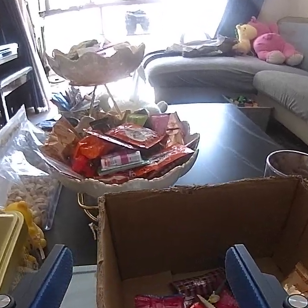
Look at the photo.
Q: How far into the scene is the snack bowl at (126,157), counting from the camera?
(a) 10.8 inches (b) 16.7 inches
A: b
Q: How far into the scene is the spot at (304,145), counting from the camera?
(a) 76.4 inches (b) 53.1 inches (c) 110.0 inches (d) 36.9 inches
A: b
Q: How far into the scene is the spot at (197,92), counting from the camera?
(a) 39.1 inches (b) 240.8 inches (c) 131.4 inches (d) 71.7 inches
A: d
Q: How far into the scene is the spot at (288,104), counting from the camera?
(a) 52.8 inches (b) 111.9 inches (c) 236.9 inches (d) 24.9 inches
A: a
Q: How far into the scene is the spot at (78,80), counting from the camera?
(a) 6.5 inches (b) 3.9 inches (c) 10.8 inches (d) 17.9 inches
A: d
